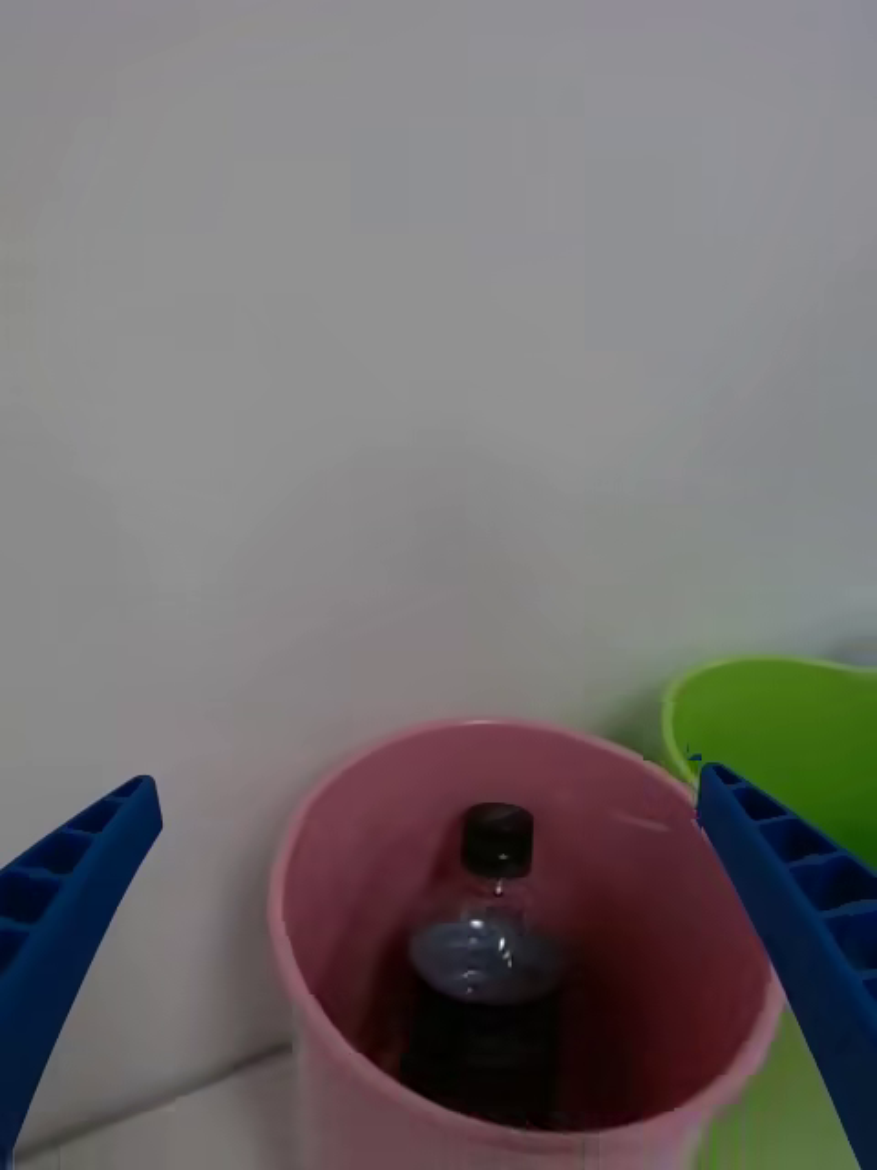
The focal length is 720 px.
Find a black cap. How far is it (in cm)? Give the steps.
Location: (488, 838)
Edges: (496, 803), (496, 878)
Size in pixels = 878 − 803 = 75 px
Physical size ≈ 3.2 cm
Distance = focal length × physical size / size in pixels = 720 × 3.2 / 75 = 30.7 cm
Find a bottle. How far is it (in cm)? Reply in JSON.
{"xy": [485, 1017], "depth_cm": 27.7}
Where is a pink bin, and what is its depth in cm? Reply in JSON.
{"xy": [675, 997], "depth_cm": 27.6}
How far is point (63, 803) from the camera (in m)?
0.276
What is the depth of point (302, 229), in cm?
22.1
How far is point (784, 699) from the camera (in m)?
0.379
